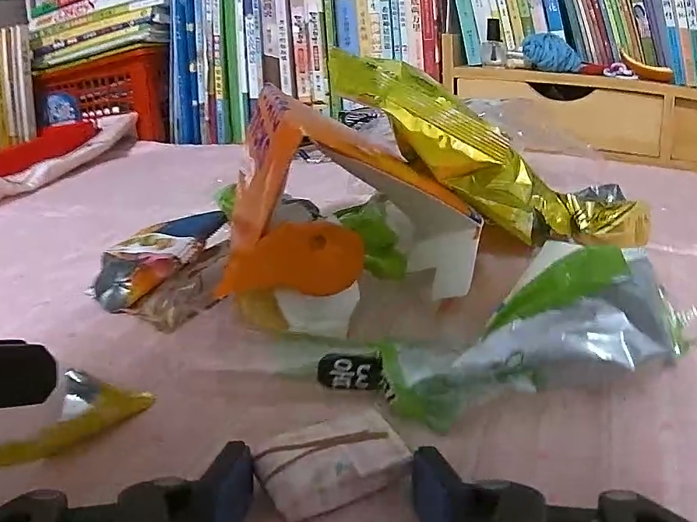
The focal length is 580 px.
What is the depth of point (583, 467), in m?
0.16
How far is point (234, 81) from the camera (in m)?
0.69
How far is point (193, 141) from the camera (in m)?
0.72
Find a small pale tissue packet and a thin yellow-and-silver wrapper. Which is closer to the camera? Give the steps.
Small pale tissue packet: at (329, 468), depth ~ 14.5 cm
Thin yellow-and-silver wrapper: at (80, 418), depth ~ 19.2 cm
Compare the depths: 14.5 < 19.2
Answer: small pale tissue packet
